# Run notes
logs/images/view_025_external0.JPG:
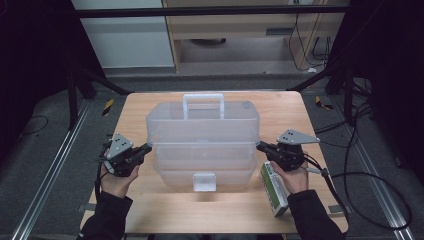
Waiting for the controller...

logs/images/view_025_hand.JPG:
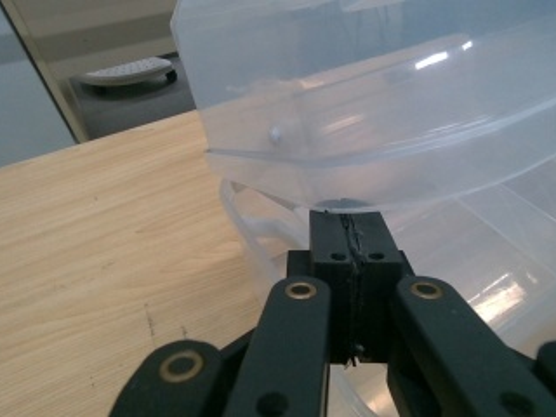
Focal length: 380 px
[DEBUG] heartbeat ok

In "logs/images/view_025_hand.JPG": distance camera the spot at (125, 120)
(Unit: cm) about 167 centimeters
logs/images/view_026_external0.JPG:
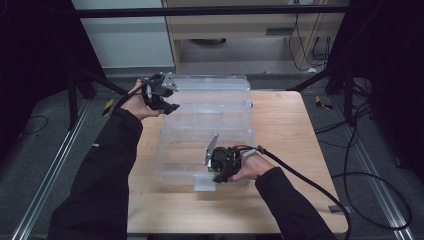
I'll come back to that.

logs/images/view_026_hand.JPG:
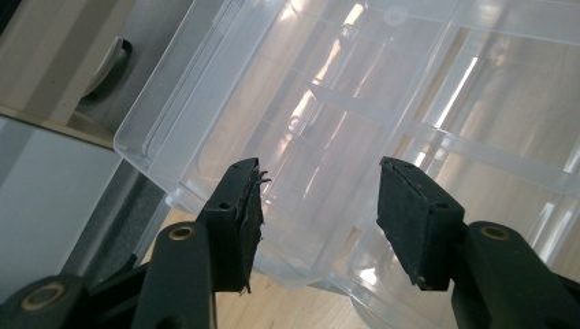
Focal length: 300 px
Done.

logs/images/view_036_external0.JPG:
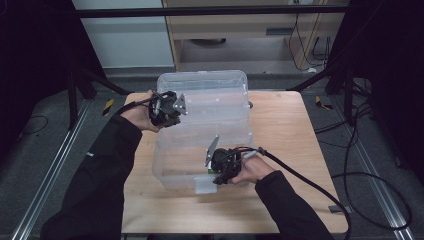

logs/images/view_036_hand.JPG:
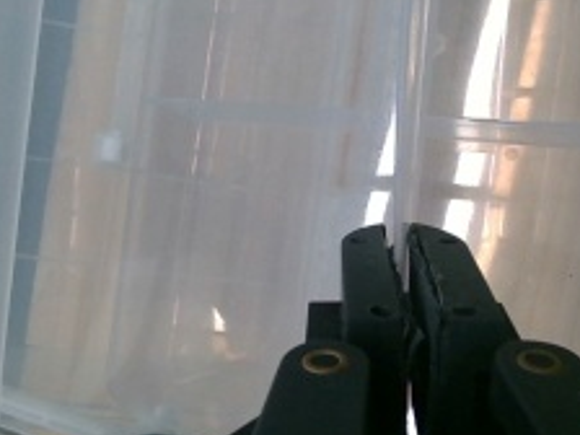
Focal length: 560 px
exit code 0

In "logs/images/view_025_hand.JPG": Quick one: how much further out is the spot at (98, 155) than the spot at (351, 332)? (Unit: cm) about 36 centimeters
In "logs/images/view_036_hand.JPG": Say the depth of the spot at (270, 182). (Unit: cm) about 33 centimeters
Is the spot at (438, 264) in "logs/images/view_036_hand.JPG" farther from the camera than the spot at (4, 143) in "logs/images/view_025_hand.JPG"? no
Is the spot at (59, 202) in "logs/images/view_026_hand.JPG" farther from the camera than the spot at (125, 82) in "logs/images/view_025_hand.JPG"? no
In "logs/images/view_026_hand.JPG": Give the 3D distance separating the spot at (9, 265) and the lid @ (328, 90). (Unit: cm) about 142 centimeters
